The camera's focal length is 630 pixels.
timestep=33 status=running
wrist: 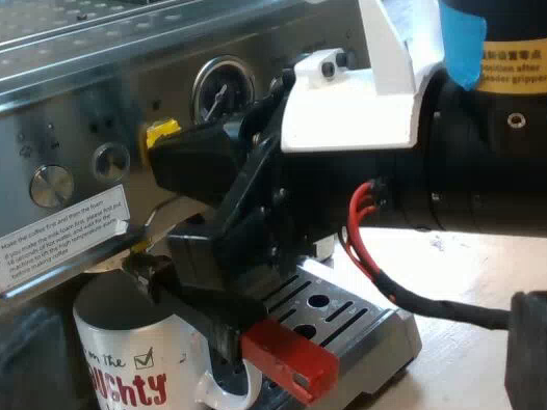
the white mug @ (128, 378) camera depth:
40 cm
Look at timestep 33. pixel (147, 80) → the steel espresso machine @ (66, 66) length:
4 cm
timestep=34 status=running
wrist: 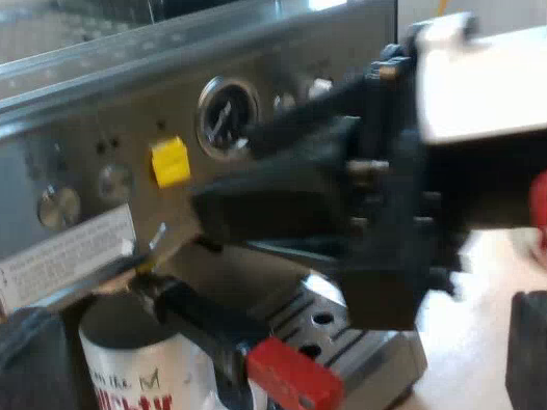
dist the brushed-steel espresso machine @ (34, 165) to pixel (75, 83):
4 cm
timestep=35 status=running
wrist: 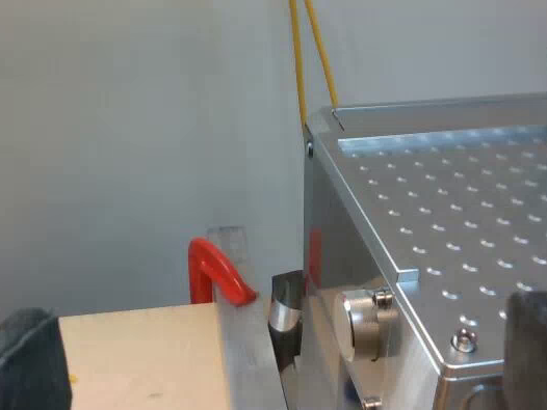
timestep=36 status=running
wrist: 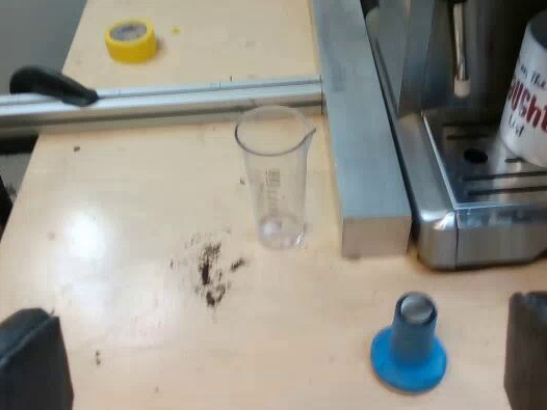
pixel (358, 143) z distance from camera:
52 cm
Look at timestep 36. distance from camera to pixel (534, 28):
44 cm
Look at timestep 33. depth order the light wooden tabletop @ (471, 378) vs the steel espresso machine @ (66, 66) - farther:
the light wooden tabletop
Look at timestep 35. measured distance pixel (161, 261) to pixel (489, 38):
60 cm
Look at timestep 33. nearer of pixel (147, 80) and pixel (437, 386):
pixel (147, 80)
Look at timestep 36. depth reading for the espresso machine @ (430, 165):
49 cm
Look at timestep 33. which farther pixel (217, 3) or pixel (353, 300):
pixel (353, 300)
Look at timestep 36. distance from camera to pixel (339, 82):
58 cm
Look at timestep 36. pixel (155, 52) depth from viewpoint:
72 cm
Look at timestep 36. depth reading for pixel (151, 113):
62 cm
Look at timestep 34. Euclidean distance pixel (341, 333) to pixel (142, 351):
19 cm
